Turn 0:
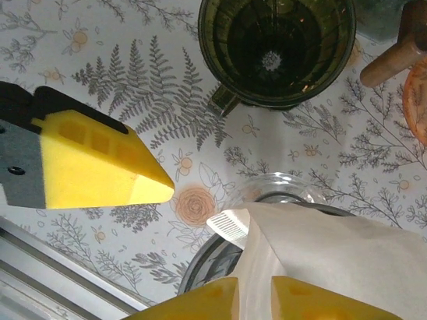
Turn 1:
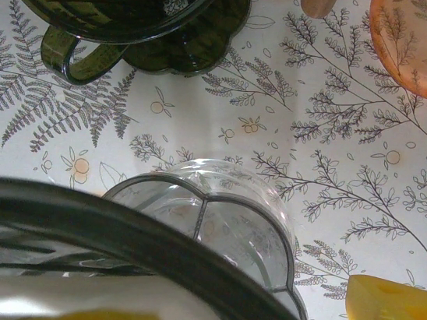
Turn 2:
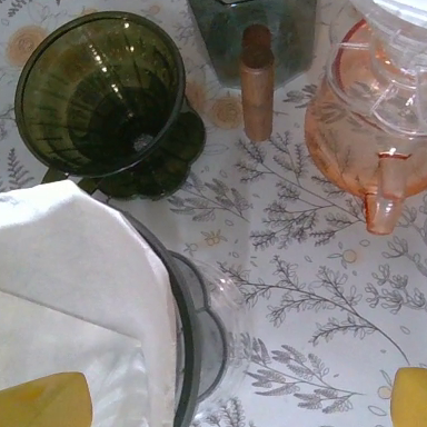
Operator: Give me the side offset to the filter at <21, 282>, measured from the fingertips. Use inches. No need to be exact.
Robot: left 3 inches
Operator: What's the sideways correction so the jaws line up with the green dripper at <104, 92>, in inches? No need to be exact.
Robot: left 4 inches
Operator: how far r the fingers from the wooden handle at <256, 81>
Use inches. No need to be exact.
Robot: roughly 7 inches
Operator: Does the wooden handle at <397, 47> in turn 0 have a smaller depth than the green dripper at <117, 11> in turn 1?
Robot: no
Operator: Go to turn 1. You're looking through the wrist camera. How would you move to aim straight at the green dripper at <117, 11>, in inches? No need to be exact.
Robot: left 3 inches, up 3 inches
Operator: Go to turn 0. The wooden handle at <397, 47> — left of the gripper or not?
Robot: no
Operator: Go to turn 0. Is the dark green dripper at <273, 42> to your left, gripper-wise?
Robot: no
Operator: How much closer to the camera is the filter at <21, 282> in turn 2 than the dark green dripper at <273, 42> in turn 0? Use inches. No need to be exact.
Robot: 5 inches
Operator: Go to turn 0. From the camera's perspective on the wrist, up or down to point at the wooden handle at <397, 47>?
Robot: up
